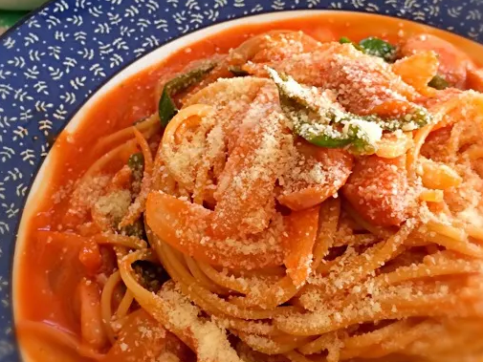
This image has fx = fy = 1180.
From where this photo was taken, how far away is the green pepper slice near x=179, y=87? Measure in centimeters. Roughly is fine. Digits only. Answer: 40
